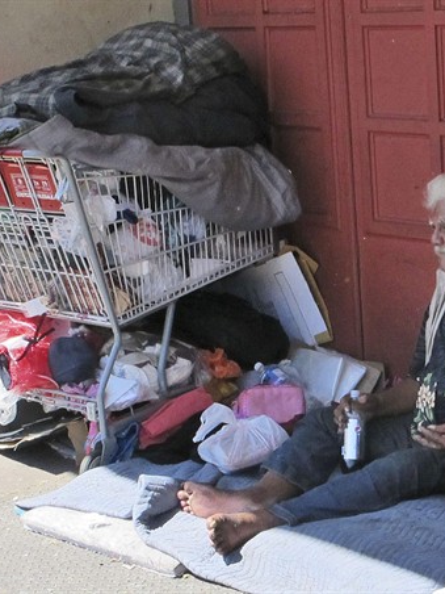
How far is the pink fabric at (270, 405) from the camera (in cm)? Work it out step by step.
Endpoints: (233, 406), (305, 406)
Actual span ≈ 28.3 cm
Span in pixels = 305 - 233 = 72 px
Focal length ≈ 1370 px
Distance = focal length * actual span / span in pixels = 1370 * 28.3 / 72 = 538.5 cm
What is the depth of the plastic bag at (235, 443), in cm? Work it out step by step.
Endpoints: (193, 437), (288, 437)
Actual span ≈ 35.1 cm
Span in pixels = 288 - 193 = 95 px
Distance = focal length * actual span / span in pixels = 1370 * 35.1 / 95 = 506.2 cm
